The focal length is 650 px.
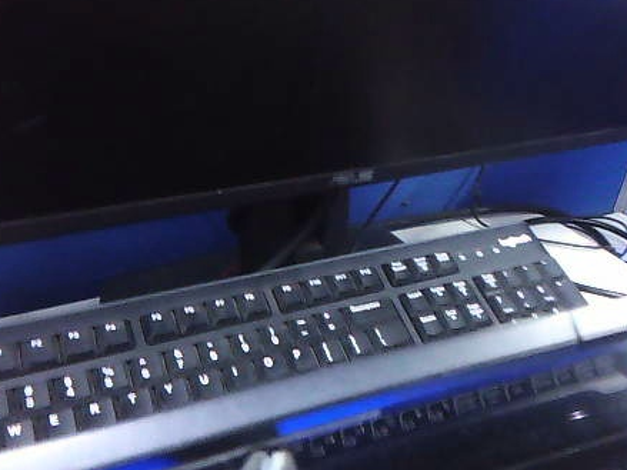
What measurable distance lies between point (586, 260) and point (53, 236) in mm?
465

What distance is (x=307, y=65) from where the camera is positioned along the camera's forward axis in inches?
12.80

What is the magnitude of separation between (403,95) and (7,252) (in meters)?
0.297

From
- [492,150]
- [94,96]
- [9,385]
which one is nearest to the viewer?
[94,96]

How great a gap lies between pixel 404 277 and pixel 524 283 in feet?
0.312

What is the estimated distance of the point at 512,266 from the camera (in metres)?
0.482

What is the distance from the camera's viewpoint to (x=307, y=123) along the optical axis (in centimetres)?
34.5

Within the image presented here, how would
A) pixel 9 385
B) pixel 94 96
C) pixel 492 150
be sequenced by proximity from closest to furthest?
pixel 94 96, pixel 9 385, pixel 492 150

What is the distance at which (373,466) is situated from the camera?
0.352m

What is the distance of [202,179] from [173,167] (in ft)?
0.057

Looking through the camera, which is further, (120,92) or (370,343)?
(370,343)

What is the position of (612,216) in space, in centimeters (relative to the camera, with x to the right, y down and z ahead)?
(36.3, -2.3, 78.0)

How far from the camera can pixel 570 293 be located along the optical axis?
475 mm

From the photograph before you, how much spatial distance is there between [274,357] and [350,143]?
0.438 feet

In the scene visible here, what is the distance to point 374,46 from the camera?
1.103 feet

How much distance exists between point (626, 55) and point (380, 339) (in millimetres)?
252

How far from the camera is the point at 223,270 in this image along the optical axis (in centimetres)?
50.1

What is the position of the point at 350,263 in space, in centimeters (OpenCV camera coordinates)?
(2.6, 2.0, 45.0)

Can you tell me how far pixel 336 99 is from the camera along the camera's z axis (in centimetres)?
34.4

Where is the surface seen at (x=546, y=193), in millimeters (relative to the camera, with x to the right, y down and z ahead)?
(259, -46, 713)

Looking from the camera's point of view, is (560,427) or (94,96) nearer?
(94,96)

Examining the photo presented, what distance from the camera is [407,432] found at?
1.215 feet

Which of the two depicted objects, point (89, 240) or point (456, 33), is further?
point (89, 240)
